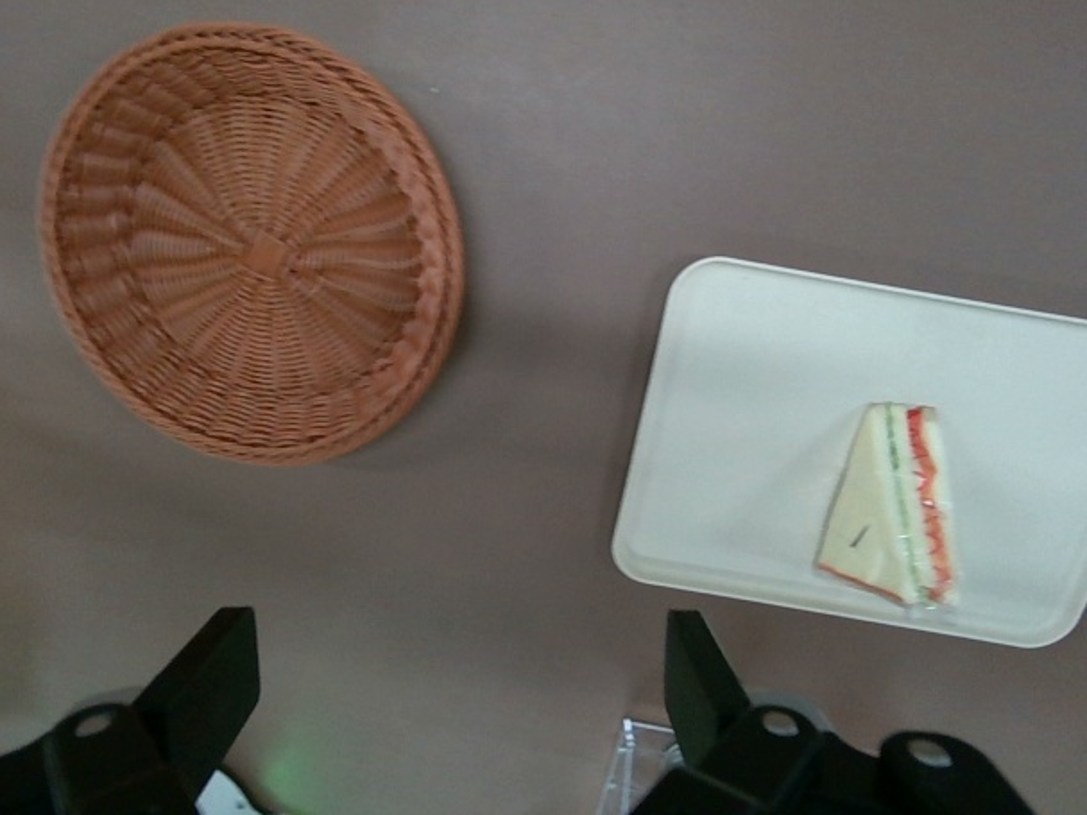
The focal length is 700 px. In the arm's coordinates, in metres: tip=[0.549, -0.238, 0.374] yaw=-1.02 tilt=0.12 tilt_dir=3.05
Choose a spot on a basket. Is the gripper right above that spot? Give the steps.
Basket: at (249, 219)
Spot straight below the gripper: (535, 334)
Error right in the picture ≈ -0.203 m
Error up in the picture ≈ 0.086 m
Picture right, in the arm's axes = (cos(yaw), sin(yaw)) = (cos(-1.02), sin(-1.02)) = (0.523, -0.852)
Picture up, in the arm's axes = (-sin(yaw), cos(yaw)) = (0.852, 0.523)
Move = error right * picture right + error up * picture up = -0.203 * (0.523, -0.852) + 0.086 * (0.852, 0.523) = (-0.033, 0.218) m
New position = tip + move = (0.549, -0.238) + (-0.033, 0.218) = (0.516, -0.020) m
Distance to move = sqrt((-0.033)^2 + 0.218^2) = 0.220 m
Lined up (within 0.02 m)? 0.220 >= 0.02, so no
